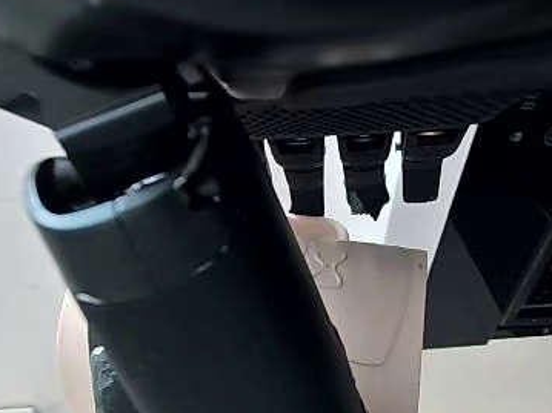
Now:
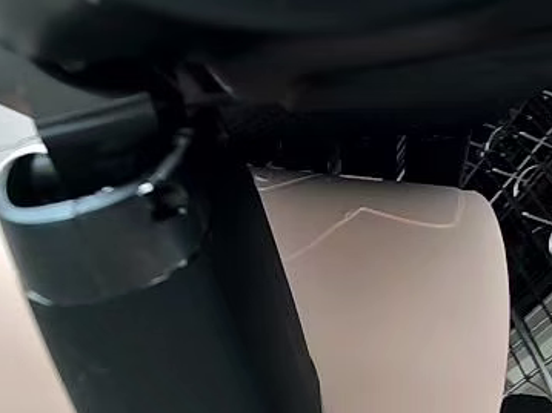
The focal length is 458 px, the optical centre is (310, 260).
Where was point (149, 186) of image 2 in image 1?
moved
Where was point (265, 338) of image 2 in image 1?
on the gripper
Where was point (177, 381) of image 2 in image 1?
on the gripper
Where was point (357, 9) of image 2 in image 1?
on the gripper
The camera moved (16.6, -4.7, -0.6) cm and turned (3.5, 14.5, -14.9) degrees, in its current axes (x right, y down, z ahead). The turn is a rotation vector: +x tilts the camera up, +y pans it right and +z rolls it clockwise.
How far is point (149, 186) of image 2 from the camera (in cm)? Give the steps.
Same point in image 1: it moved, so can't triangulate
Estimated depth: about 5.5 cm
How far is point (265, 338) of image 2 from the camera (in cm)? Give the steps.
Same point in image 1: it moves with the camera, so can't triangulate
Estimated depth: about 6.9 cm
